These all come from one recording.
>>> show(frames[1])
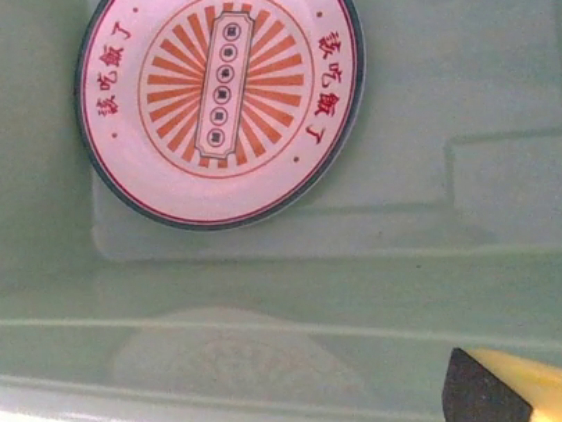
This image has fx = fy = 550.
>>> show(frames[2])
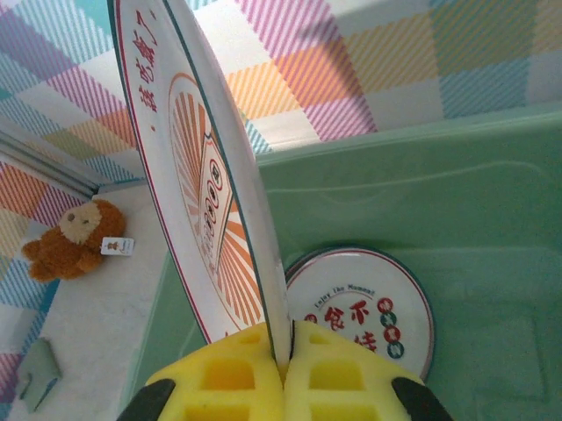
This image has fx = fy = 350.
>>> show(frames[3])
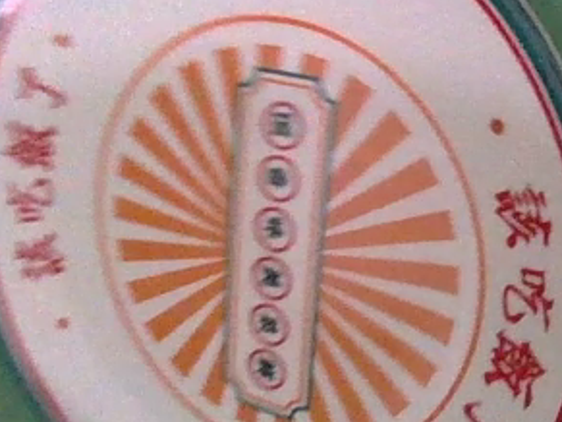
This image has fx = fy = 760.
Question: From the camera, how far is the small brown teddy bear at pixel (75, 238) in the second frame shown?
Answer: roughly 62.0 centimetres

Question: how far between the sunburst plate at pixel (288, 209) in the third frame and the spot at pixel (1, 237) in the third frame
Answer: roughly 9.0 centimetres

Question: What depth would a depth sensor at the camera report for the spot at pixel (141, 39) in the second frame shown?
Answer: roughly 13.9 centimetres

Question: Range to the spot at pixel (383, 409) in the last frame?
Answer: roughly 16.4 centimetres

